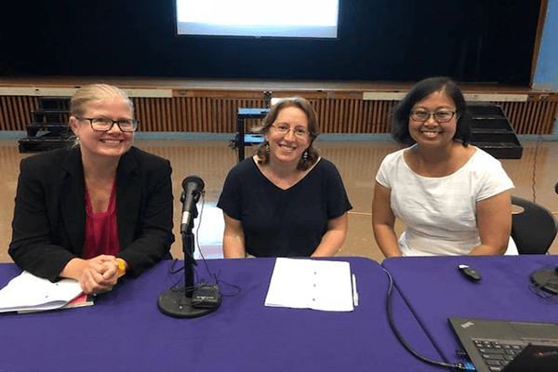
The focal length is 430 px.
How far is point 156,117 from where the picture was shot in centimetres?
624

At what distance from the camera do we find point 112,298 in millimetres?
1279

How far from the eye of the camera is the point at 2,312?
1188mm

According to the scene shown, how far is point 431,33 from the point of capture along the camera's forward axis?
7.21m

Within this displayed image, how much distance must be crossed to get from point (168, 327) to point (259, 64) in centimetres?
659

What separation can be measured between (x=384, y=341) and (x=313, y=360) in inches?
7.9

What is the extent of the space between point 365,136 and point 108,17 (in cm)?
442

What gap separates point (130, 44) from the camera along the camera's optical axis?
700 centimetres

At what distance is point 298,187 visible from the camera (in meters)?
1.87

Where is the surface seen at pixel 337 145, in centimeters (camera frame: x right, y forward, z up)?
(83, 623, 58)

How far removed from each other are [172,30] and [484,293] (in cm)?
673

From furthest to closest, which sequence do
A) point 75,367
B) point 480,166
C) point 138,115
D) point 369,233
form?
point 138,115 → point 369,233 → point 480,166 → point 75,367

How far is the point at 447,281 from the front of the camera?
54.9 inches

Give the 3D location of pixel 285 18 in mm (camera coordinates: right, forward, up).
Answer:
(95, 6789, 2624)

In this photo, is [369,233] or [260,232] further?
[369,233]

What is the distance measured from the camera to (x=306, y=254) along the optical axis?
1.95 metres

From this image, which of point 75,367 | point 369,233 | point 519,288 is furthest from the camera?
point 369,233

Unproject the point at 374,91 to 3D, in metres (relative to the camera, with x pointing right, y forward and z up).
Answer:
(1.38, 6.29, 1.37)

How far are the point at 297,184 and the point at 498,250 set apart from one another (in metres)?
0.87

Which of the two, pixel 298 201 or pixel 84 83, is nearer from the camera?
pixel 298 201

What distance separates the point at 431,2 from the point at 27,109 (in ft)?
20.9

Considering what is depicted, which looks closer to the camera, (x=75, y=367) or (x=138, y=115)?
(x=75, y=367)

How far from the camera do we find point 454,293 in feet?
4.35
